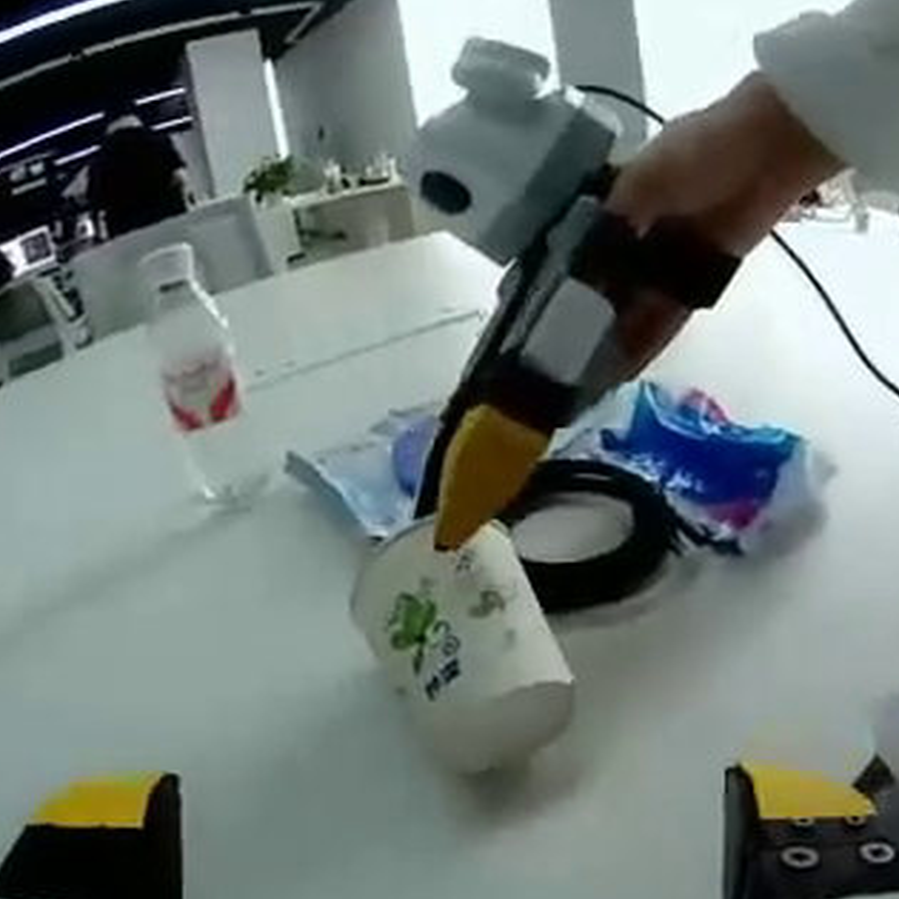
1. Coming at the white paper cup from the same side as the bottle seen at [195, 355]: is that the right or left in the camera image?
Left.
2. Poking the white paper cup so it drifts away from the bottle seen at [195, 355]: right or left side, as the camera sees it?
Left.
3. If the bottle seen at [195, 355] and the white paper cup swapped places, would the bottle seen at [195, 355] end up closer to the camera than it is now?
Yes.
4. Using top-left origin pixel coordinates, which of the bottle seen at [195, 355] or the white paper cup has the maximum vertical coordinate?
The white paper cup.
